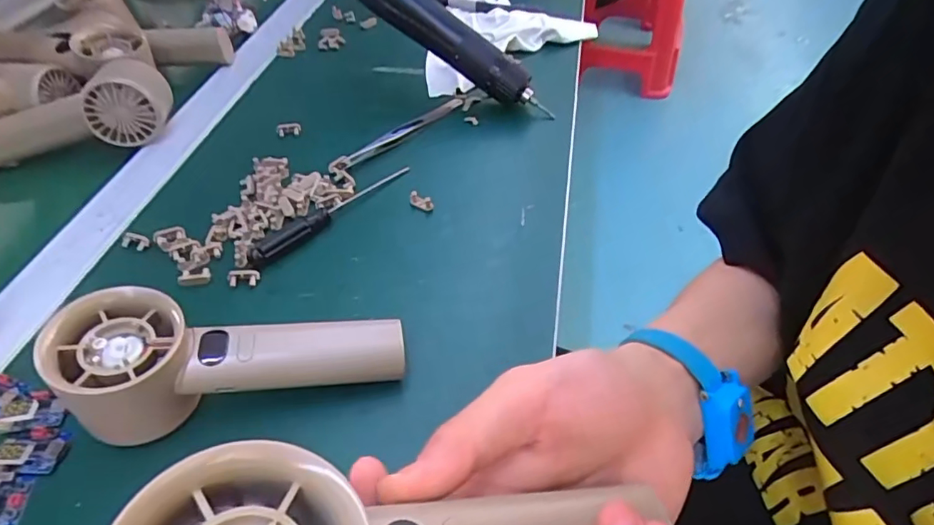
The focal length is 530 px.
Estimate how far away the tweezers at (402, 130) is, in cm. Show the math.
Opposite edges: (340, 167), (464, 100)
Physical span across the view ≈ 11.8 cm
Apparent span = √((464 - 340)² + (167 - 100)²) = 141 px
Depth = focal length · physical span / apparent span = 530 · 11.8 / 141 = 44.4 cm
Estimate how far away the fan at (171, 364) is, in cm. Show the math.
Opposite edges: (64, 408), (402, 322)
Physical span across the view ≈ 17.5 cm
Apparent span = √((402 - 64)² + (408 - 322)²) = 349 px
Depth = focal length · physical span / apparent span = 530 · 17.5 / 349 = 26.6 cm
